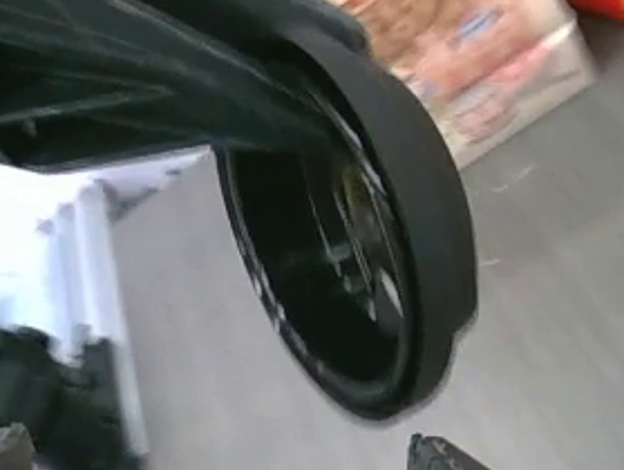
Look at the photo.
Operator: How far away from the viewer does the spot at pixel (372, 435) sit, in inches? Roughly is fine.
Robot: Roughly 21 in from the viewpoint.
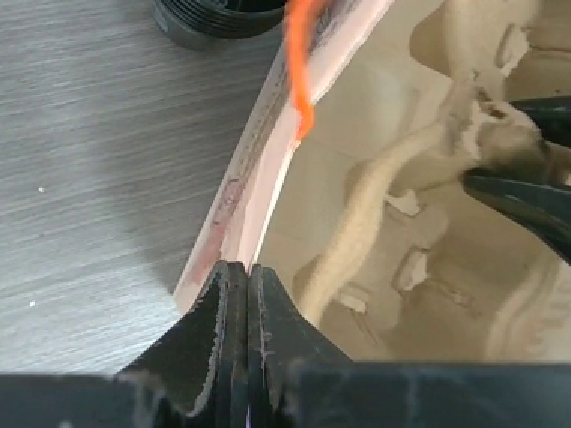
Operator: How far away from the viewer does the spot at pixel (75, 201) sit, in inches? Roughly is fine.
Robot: Roughly 15 in from the viewpoint.
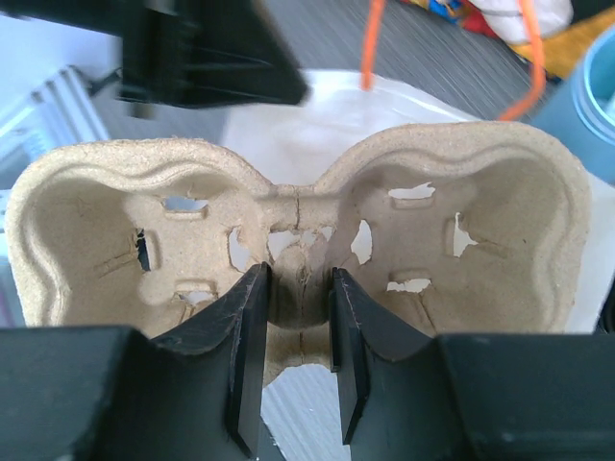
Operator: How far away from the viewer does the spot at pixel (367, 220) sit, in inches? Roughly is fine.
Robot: Roughly 6 in from the viewpoint.
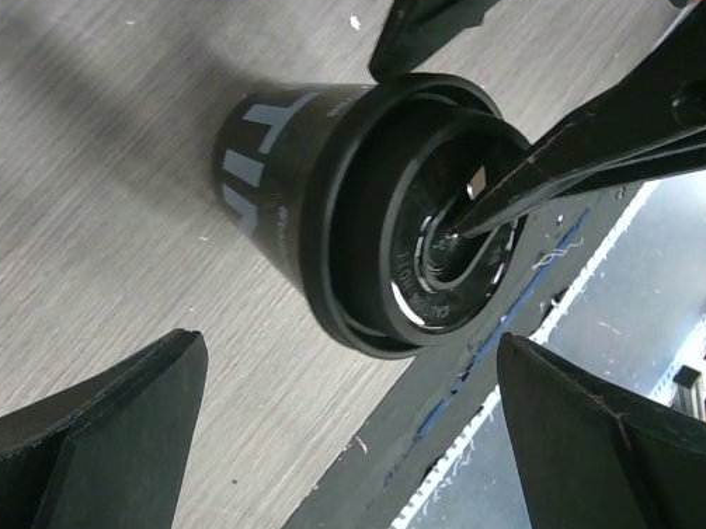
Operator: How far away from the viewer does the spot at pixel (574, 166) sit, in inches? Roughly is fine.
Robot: Roughly 5 in from the viewpoint.
